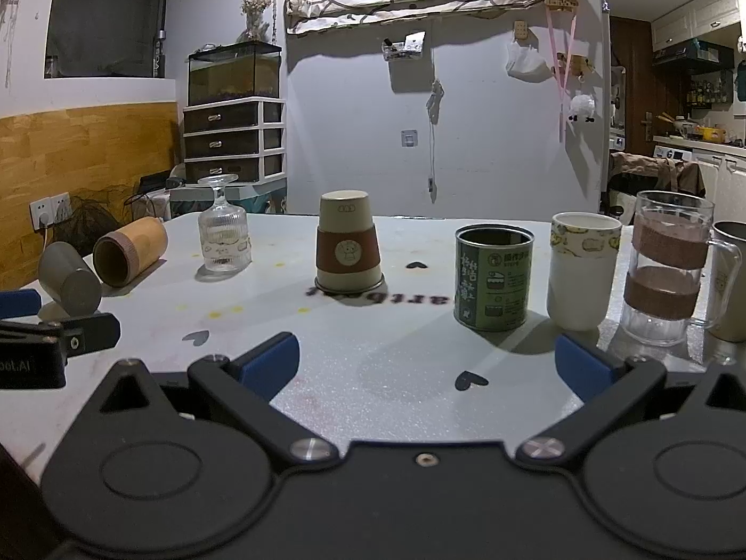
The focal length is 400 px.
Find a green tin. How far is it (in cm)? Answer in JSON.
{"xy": [491, 253], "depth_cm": 32.9}
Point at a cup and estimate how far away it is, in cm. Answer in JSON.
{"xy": [583, 240], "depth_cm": 30.7}
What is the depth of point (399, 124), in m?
1.290
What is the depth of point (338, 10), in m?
1.159
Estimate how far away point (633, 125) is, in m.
3.011
